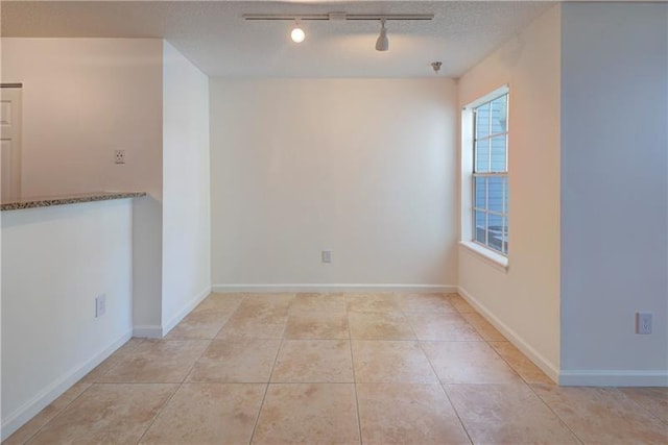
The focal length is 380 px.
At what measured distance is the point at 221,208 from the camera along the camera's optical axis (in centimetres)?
392

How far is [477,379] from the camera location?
7.20 feet

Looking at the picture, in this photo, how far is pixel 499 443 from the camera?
165cm

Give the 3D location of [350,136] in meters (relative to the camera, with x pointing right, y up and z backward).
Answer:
(0.16, 0.87, -3.88)

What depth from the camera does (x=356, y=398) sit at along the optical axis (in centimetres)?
199

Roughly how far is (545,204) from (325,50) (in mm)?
1952

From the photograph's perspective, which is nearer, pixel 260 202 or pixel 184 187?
pixel 184 187

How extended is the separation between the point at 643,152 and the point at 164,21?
9.62ft

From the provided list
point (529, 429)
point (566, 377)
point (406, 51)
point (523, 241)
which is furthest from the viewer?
point (406, 51)

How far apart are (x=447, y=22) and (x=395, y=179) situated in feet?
5.46

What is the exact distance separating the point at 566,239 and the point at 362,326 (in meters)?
1.56

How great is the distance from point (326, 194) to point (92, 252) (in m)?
2.16

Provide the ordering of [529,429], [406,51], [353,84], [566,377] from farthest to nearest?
[353,84] → [406,51] → [566,377] → [529,429]

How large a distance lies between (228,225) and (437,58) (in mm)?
2501

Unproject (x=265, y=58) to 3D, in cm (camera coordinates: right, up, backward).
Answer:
(-57, 137, -321)

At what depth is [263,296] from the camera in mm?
3852

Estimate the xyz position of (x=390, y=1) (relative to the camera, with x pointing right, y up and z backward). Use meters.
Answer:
(0.33, 1.28, -2.23)

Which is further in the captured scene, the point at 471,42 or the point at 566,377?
the point at 471,42

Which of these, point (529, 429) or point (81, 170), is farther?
point (81, 170)

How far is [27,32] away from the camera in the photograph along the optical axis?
2623 millimetres

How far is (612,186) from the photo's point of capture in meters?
2.11

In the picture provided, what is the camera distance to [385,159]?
12.8 feet

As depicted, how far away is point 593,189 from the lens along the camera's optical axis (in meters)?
2.12
